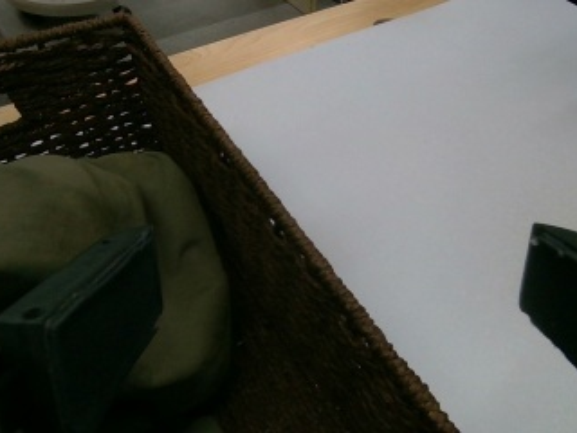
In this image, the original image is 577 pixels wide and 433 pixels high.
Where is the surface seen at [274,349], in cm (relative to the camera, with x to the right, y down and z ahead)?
(-0.8, 8.0, 23.7)

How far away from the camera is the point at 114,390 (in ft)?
0.236

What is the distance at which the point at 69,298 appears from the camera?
62mm

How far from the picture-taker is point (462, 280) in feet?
0.900

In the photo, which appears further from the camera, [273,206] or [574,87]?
[574,87]

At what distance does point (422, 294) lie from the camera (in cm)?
26.7

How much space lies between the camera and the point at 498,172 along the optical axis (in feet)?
1.119

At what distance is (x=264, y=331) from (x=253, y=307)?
0.017m

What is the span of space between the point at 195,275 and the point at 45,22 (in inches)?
70.97

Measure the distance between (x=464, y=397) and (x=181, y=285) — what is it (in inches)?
6.94

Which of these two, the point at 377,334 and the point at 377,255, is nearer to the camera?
the point at 377,334

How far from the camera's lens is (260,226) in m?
0.183

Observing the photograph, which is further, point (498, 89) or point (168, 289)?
point (498, 89)

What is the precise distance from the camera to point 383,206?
0.313 metres

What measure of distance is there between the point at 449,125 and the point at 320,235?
7.43 inches

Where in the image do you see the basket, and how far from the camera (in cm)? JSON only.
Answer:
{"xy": [278, 271], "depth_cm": 18.6}

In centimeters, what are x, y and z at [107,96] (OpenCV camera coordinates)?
(-12.8, -8.5, 27.7)

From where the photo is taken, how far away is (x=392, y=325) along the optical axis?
0.830 feet

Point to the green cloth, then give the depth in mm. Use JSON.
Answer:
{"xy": [27, 217], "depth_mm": 114}
